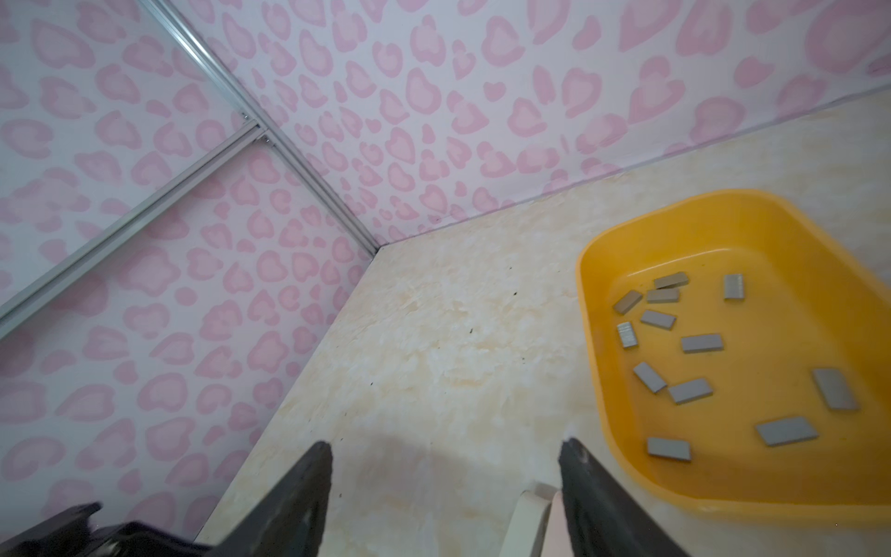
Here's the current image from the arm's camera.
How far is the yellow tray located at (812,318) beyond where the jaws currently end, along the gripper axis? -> About 13.5 cm
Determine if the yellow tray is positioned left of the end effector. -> Nope
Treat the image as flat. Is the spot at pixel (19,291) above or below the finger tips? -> Above
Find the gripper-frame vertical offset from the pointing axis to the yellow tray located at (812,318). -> 4.5 cm down
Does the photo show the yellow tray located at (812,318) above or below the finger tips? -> Above
